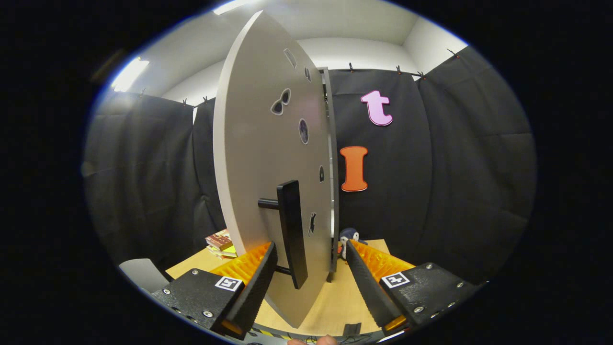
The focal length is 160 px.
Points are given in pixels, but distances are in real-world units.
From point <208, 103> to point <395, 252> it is 1.93 metres.
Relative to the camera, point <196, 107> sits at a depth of 0.98 metres.
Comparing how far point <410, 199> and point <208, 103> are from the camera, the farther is point <208, 103>.
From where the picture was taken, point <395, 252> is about 0.84 metres away.
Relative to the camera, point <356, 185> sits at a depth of 0.86 metres.
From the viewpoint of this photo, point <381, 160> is 0.81 metres away.
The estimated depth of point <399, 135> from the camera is 0.76 metres.
